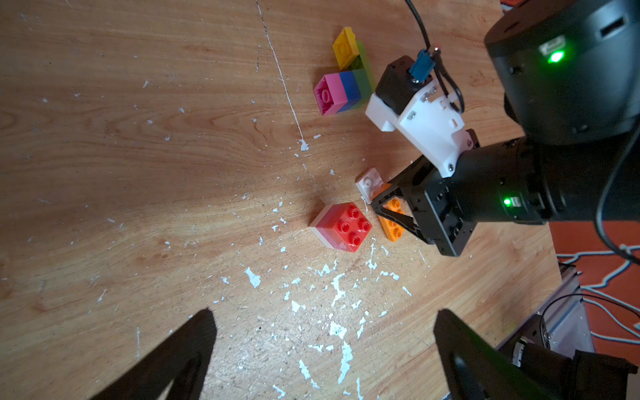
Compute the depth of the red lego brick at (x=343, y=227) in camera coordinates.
0.198 meters.
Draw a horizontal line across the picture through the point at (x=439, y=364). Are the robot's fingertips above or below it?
Above.
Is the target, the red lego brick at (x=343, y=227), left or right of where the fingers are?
Right.
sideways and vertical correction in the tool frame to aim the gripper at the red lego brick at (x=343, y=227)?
Right: 0.018 meters and down: 0.026 meters.
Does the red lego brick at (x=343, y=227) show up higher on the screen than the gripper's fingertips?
Yes.
